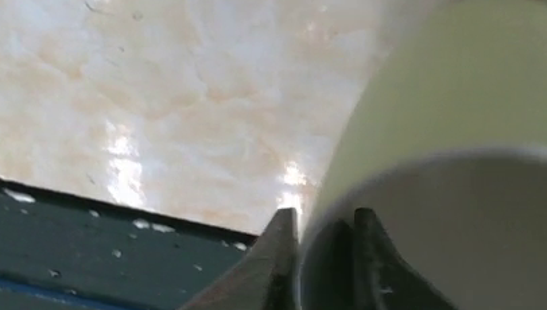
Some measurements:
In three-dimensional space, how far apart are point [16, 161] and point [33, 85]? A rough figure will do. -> ~4 cm
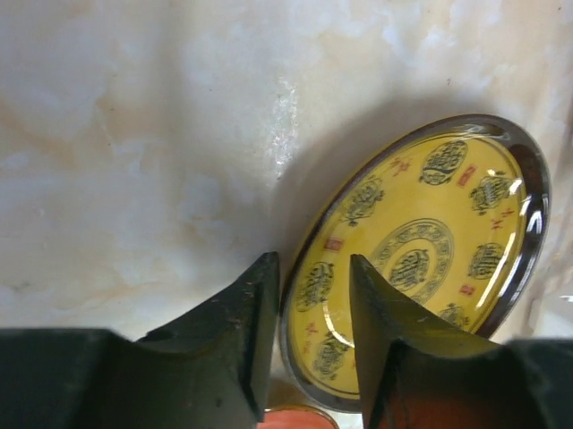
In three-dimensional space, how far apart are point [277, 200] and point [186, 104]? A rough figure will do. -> ~5 cm
